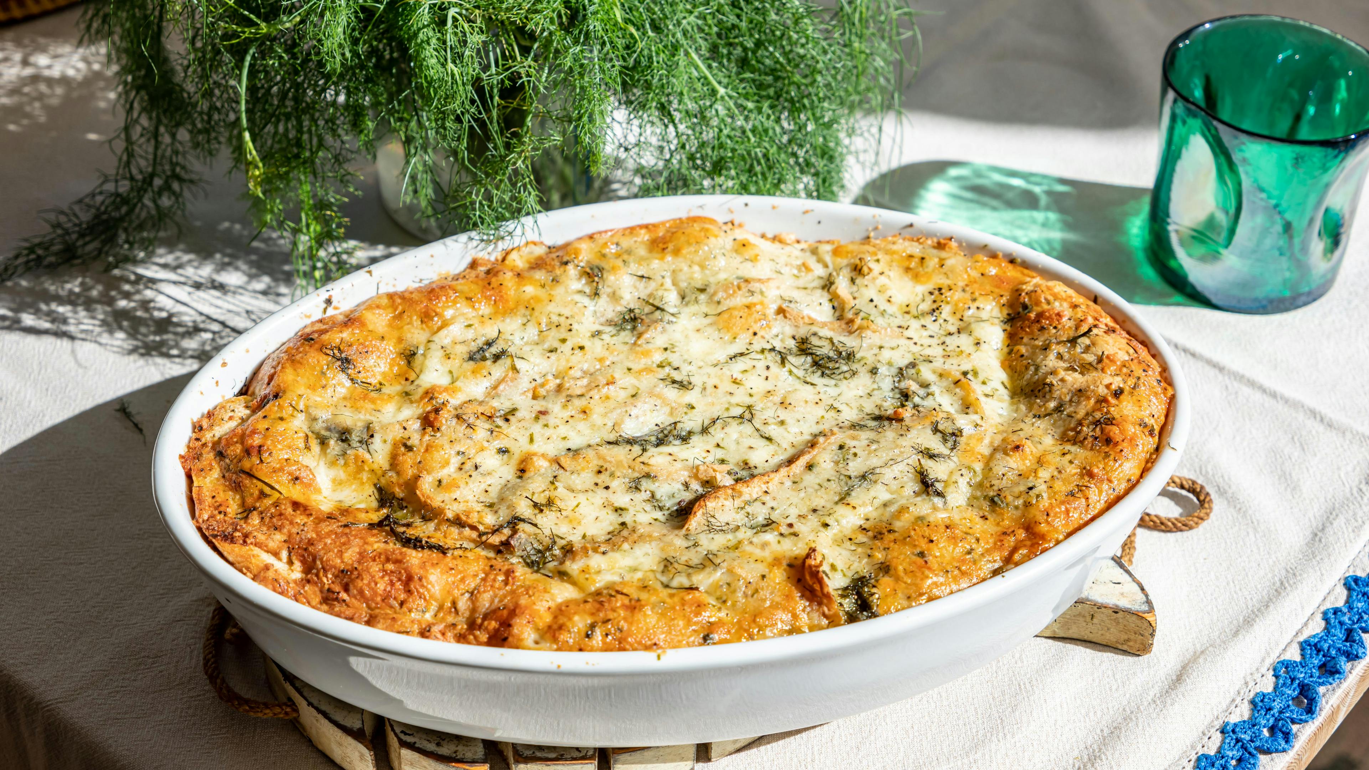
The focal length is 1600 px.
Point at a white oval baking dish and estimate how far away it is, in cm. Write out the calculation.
Position in the image: (678, 673)
Edges: (201, 566), (1138, 517)
Size in pixels = √((1138 - 201)² + (566 - 517)²) = 938 px
Physical size ≈ 29.2 cm
Depth = focal length × physical size / size in pixels = 1600 × 29.2 / 938 = 49.8 cm
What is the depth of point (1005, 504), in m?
0.539
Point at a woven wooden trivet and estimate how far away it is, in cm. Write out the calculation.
Position in the image: (444, 750)
Edges: (225, 702), (1149, 599)
Size in pixels = √((1149 - 225)² + (702 - 599)²) = 930 px
Physical size ≈ 30.9 cm
Depth = focal length × physical size / size in pixels = 1600 × 30.9 / 930 = 53.2 cm
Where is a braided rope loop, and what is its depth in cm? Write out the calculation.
Position in the image: (216, 674)
Edges: (210, 615), (267, 718)
Size in pixels = √((267 - 210)² + (718 - 615)²) = 118 px
Physical size ≈ 4.1 cm
Depth = focal length × physical size / size in pixels = 1600 × 4.1 / 118 = 55.6 cm
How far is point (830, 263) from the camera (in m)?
0.646
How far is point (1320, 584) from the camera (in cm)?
61.7
